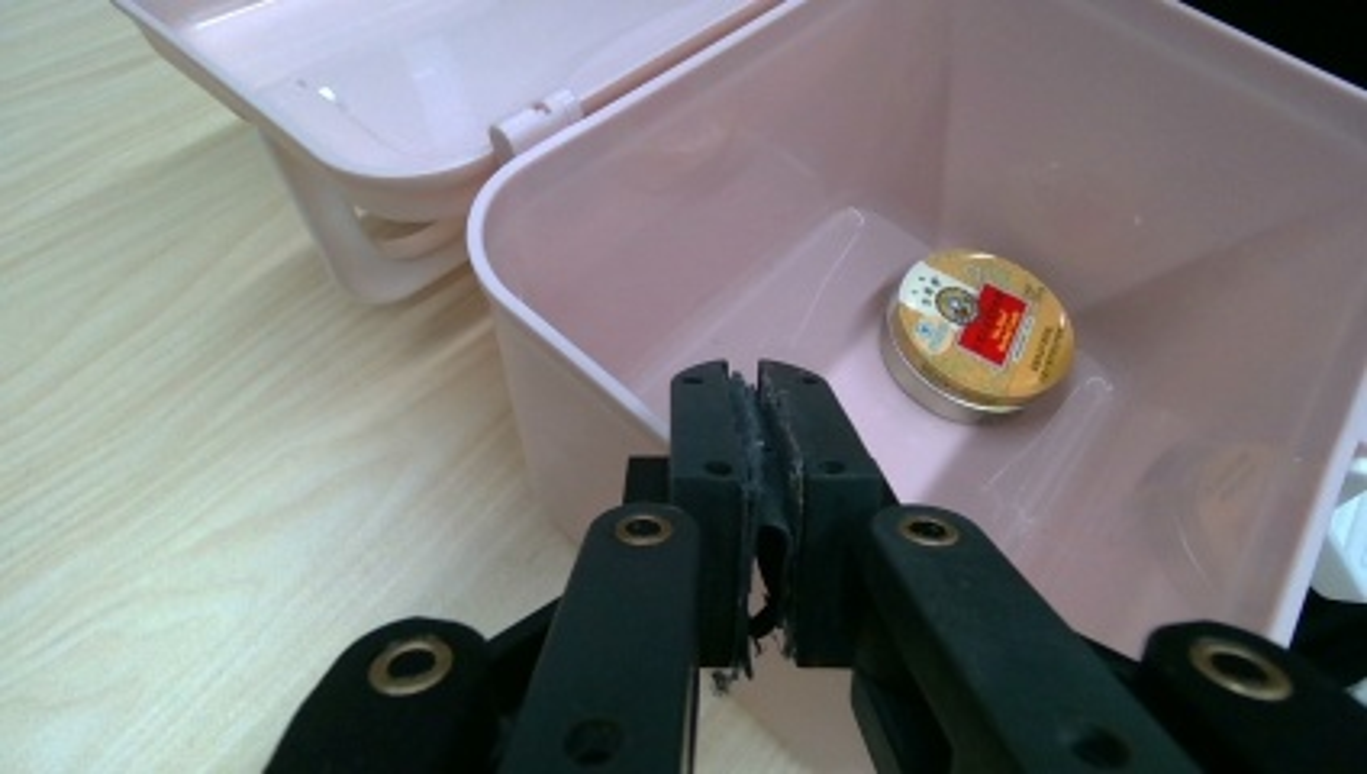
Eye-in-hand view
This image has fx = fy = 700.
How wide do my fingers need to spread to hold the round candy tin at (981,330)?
6.5 centimeters

